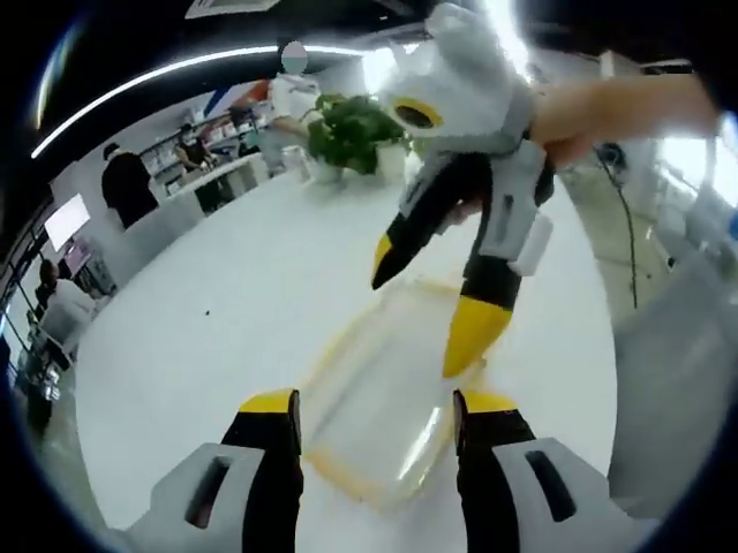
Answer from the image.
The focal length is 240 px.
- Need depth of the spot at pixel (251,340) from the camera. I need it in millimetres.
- approx. 292mm
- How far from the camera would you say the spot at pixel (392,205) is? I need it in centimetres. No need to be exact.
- approx. 54cm
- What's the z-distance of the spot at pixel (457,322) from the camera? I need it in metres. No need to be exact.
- approx. 0.12m
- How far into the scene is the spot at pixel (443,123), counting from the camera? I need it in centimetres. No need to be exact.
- approx. 10cm
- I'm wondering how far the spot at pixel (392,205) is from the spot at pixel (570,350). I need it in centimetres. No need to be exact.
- approx. 46cm
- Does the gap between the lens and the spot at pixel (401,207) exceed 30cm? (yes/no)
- no
